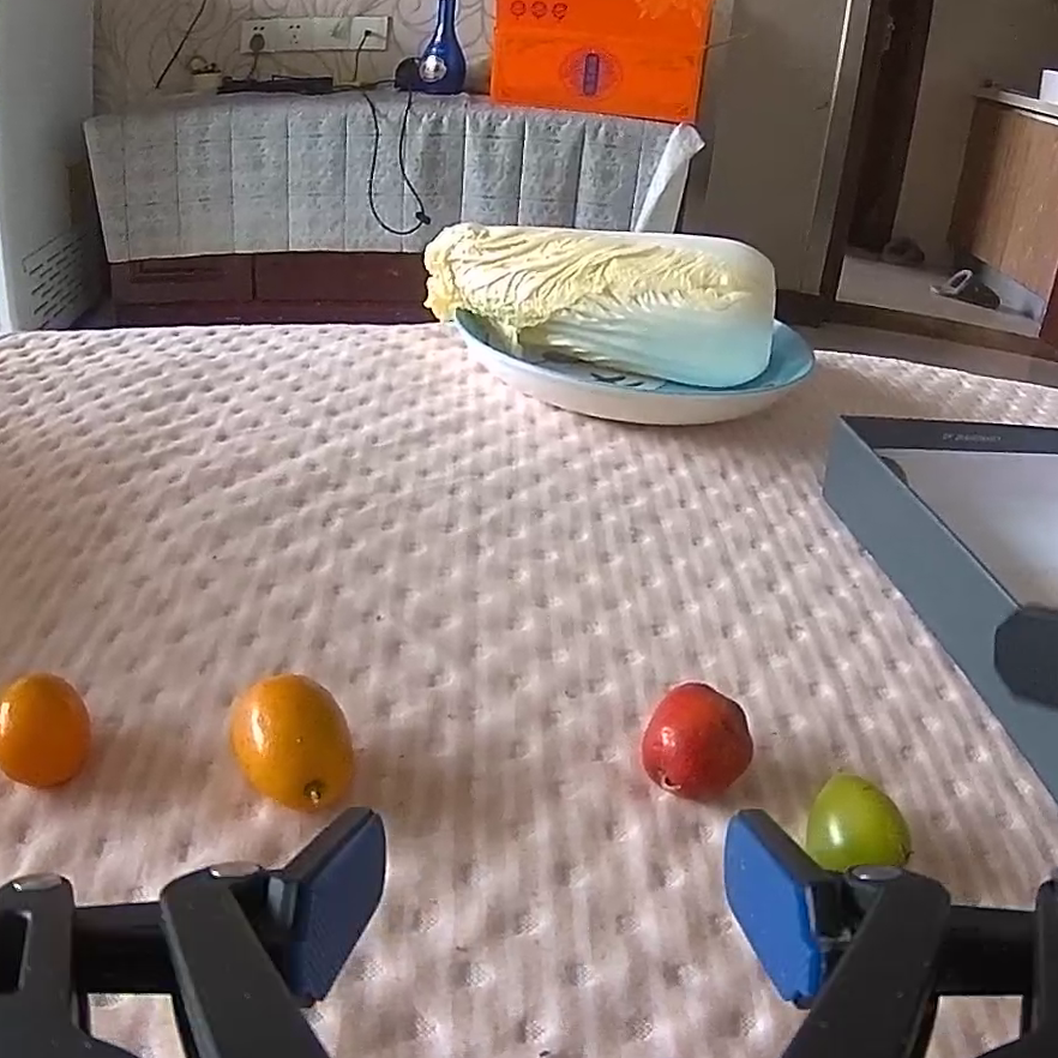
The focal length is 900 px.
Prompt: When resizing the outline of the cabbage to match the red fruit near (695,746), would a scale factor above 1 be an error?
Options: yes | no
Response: yes

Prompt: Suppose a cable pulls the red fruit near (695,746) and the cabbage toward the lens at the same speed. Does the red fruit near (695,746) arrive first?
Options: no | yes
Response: yes

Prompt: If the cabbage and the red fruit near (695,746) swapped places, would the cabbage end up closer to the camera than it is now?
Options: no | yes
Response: yes

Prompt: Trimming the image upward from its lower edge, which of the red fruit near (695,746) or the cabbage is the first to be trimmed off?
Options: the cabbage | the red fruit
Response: the red fruit

